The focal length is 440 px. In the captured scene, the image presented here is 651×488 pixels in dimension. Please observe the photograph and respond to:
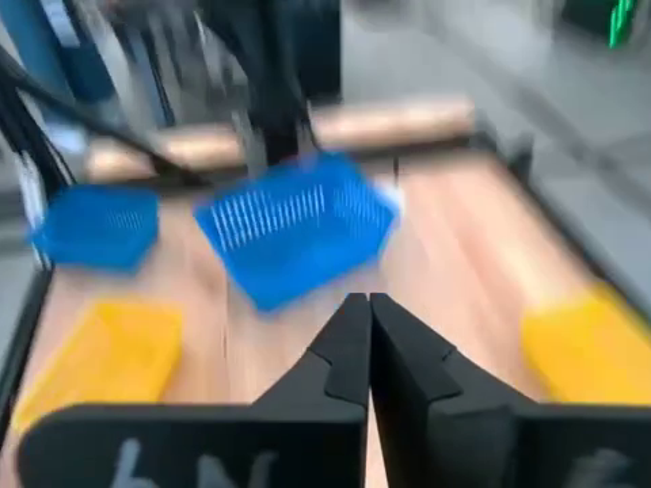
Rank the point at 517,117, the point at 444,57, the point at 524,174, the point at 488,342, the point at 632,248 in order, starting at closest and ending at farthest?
the point at 488,342 → the point at 524,174 → the point at 632,248 → the point at 517,117 → the point at 444,57

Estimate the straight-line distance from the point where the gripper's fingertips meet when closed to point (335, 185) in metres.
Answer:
0.398

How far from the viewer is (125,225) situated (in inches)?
26.42

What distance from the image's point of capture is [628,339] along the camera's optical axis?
0.479m

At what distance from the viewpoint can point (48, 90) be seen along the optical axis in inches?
24.64

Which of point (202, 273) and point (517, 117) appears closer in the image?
point (202, 273)

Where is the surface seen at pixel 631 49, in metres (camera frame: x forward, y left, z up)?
(2.947, -2.060, 1.310)

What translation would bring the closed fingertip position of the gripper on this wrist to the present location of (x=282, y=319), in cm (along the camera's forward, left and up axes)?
(43.8, 6.3, -7.5)

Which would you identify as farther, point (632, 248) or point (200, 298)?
point (632, 248)

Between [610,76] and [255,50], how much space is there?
9.599ft

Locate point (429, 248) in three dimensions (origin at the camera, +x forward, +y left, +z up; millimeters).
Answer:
(625, -147, -7)

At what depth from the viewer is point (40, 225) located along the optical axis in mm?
613

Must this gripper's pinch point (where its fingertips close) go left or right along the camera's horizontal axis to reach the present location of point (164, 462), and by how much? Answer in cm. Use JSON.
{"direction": "left", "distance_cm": 2.2}

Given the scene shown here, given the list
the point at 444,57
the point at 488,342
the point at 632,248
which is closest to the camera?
the point at 488,342

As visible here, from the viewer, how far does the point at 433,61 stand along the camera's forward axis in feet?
9.480

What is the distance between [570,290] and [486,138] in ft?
1.096

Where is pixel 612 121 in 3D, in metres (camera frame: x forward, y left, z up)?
(2.329, -1.525, 0.652)

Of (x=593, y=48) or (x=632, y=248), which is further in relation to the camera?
(x=593, y=48)

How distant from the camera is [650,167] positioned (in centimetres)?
202.7

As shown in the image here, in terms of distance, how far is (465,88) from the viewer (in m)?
2.609

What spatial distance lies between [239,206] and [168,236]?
0.780 feet

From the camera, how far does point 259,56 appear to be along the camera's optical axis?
571 mm

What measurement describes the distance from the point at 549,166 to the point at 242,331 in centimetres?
195.8

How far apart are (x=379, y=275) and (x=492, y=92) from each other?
2.377m

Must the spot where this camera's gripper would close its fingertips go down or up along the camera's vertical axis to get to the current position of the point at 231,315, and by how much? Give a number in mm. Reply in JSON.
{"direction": "down", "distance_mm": 71}

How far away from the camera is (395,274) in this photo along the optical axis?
1.943ft

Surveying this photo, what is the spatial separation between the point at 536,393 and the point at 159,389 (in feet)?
1.323
